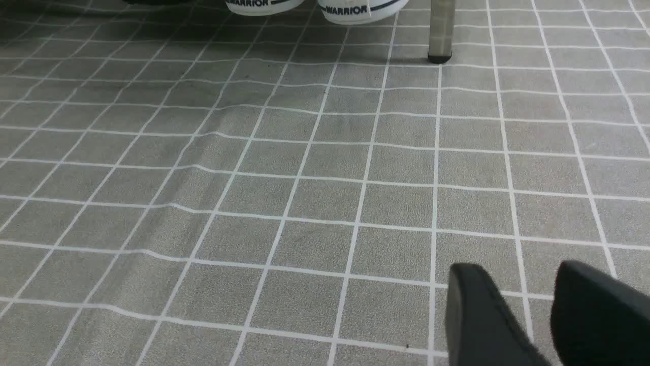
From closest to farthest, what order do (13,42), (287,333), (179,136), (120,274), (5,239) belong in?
(287,333)
(120,274)
(5,239)
(179,136)
(13,42)

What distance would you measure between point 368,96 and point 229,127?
0.12 meters

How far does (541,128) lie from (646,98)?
0.316 ft

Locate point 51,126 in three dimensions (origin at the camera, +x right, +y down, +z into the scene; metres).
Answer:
(-0.240, -0.052, 0.405)

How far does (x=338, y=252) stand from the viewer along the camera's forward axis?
0.918 feet

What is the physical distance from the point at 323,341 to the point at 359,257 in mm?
57

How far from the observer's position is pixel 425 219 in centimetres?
29.3

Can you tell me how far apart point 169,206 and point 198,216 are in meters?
0.03

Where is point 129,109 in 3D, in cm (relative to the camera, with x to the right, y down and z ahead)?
(-17.6, -7.0, 41.5)

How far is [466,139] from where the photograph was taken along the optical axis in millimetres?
347

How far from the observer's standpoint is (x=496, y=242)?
0.906 ft

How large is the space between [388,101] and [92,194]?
0.24 metres

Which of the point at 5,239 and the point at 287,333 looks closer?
the point at 287,333

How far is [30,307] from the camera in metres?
0.27

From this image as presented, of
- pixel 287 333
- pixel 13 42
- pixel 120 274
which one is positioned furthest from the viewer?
pixel 13 42

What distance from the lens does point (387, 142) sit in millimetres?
352

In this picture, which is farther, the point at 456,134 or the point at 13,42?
the point at 13,42

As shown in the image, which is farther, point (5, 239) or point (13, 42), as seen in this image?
point (13, 42)

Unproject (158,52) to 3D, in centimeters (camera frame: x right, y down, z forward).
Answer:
(-17.7, -14.2, 48.9)

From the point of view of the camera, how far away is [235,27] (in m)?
0.52

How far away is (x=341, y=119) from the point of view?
0.38m

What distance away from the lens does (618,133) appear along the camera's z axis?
33.7cm

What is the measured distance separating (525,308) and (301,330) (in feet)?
0.39
